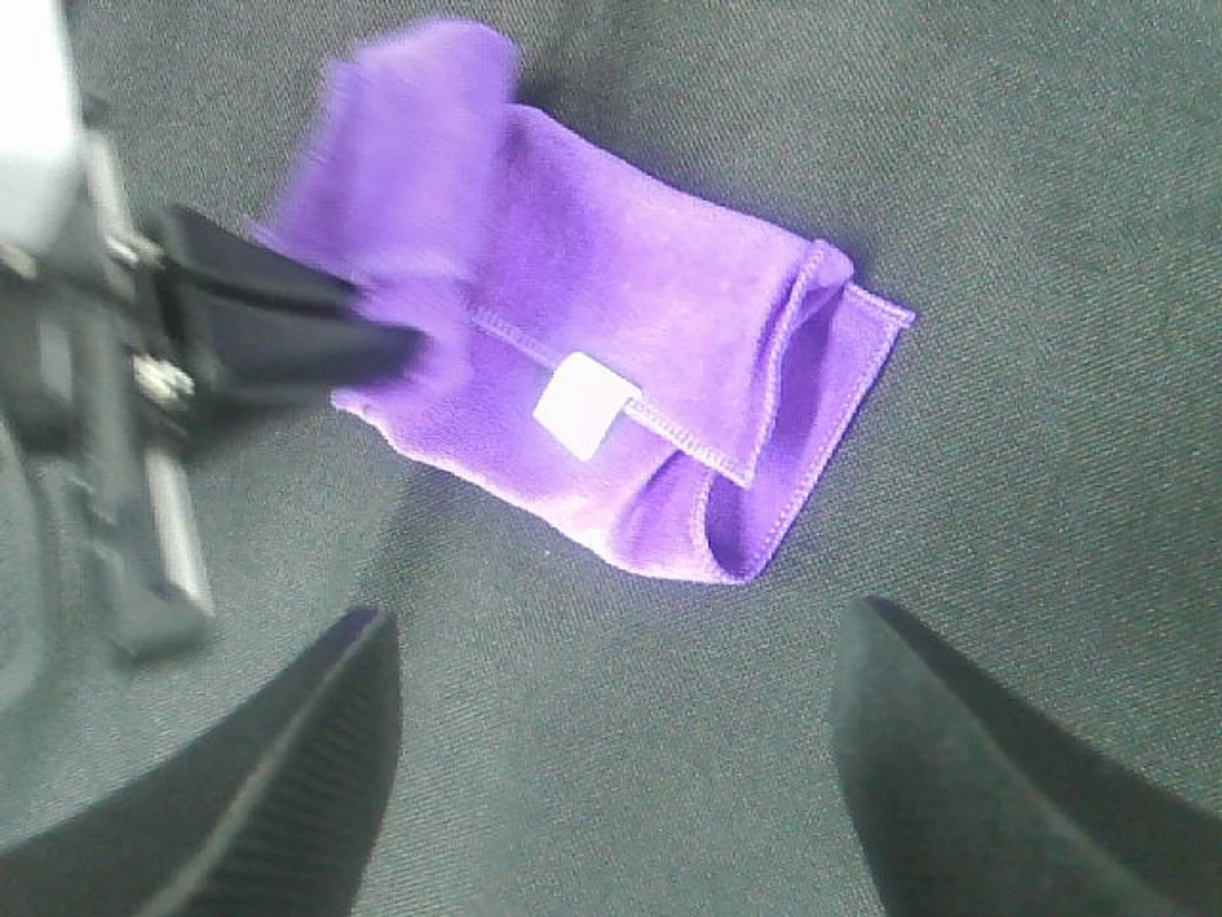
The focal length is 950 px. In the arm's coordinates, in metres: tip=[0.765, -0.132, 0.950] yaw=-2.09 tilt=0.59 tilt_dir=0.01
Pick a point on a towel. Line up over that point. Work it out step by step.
Towel: at (631, 383)
Spot straight below the gripper: (790, 607)
Offset right in the picture ≈ -0.044 m
Offset up in the picture ≈ 0.068 m
Picture right, in the arm's axes = (cos(yaw), sin(yaw)) = (cos(-2.09), sin(-2.09)) = (-0.496, -0.868)
Picture up, in the arm's axes = (-sin(yaw), cos(yaw)) = (0.868, -0.496)
Move = offset right * picture right + offset up * picture up = -0.044 * (-0.496, -0.868) + 0.068 * (0.868, -0.496) = (0.081, 0.004) m
Target = tip + move = (0.765, -0.132) + (0.081, 0.004) = (0.846, -0.128) m
Distance to move = sqrt(0.081^2 + 0.004^2) = 0.081 m
Lined up to begin with (within 0.02 m)? 0.081 >= 0.02, so no
